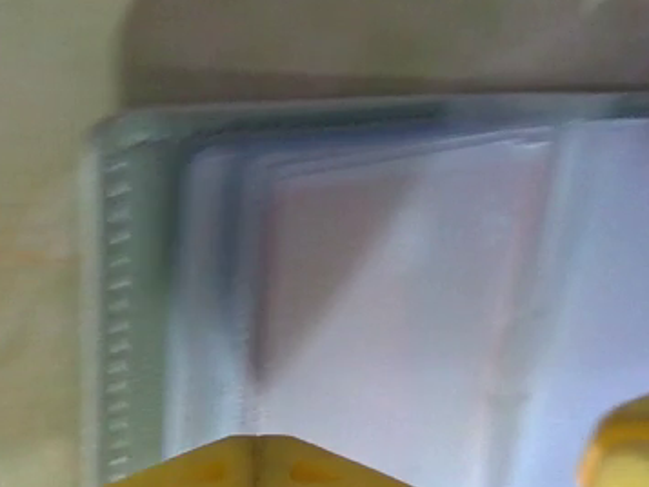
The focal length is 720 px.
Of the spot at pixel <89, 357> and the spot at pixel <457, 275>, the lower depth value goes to the spot at pixel <89, 357>.
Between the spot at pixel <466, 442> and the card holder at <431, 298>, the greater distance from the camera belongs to the spot at pixel <466, 442>.
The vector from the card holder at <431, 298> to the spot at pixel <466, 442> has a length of 37 millimetres.
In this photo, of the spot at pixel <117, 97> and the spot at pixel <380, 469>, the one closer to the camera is the spot at pixel <117, 97>.
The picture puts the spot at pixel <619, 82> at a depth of 142 millimetres.
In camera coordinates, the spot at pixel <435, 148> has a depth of 105 millimetres.
